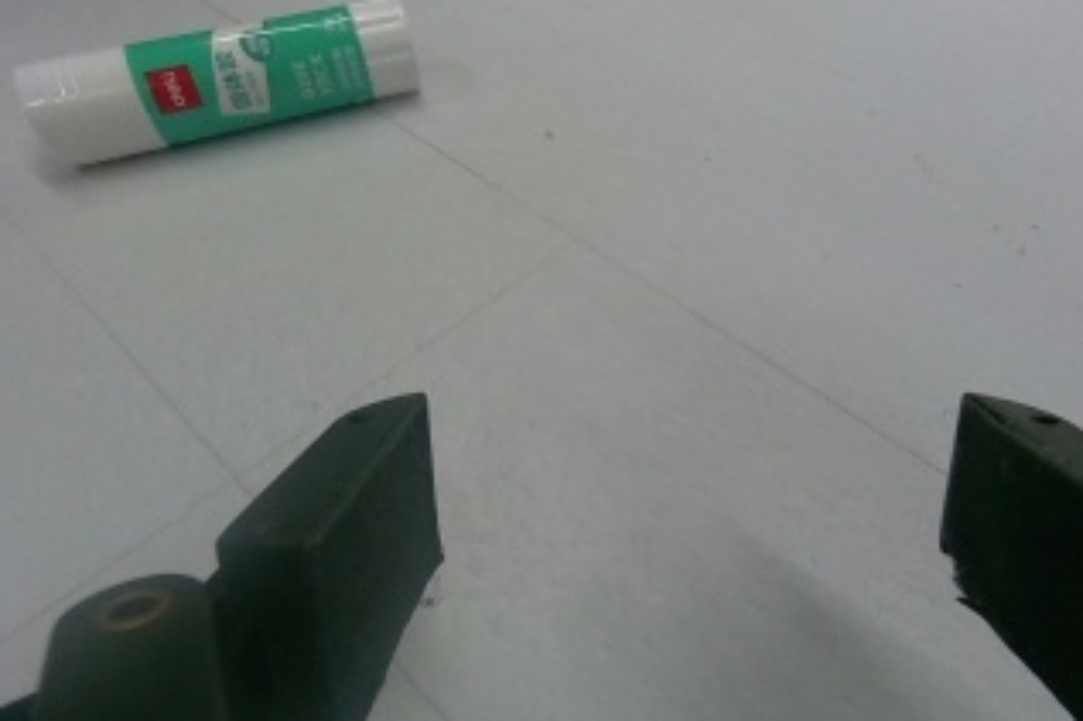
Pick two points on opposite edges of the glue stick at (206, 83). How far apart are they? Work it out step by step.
Actual span: about 9.6 cm
Endpoints: (29, 119), (408, 43)
Span in pixels = sqrt((408 - 29)^2 + (119 - 43)^2) = 387 px
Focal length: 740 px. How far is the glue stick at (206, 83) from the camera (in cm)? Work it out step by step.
Distance from the camera = focal length * actual span / span in pixels = 740 * 9.6 / 387 = 18.4 cm
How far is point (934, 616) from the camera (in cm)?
12.8
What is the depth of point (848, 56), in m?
0.235
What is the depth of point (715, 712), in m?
0.119
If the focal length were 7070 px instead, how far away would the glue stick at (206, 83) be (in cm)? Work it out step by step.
Distance from the camera = focal length * actual span / span in pixels = 7070 * 9.6 / 387 = 175.4 cm
